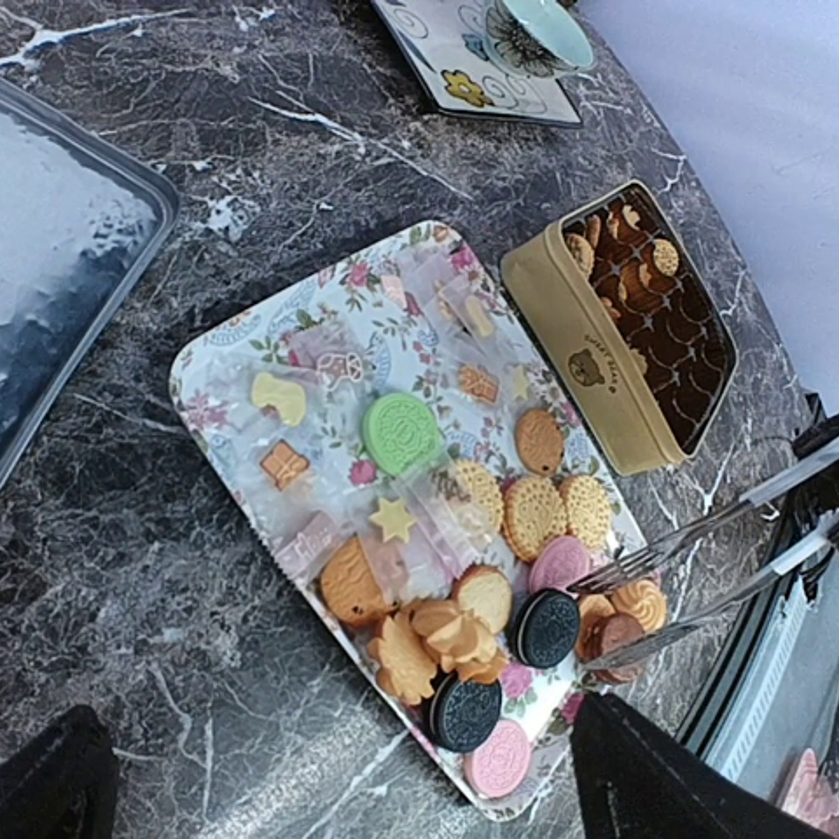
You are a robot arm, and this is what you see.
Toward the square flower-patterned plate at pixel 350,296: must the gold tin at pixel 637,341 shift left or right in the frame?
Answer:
Left.
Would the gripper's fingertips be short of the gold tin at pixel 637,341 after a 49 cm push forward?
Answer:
Nope.
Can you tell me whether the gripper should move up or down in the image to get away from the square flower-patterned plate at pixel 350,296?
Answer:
Down.
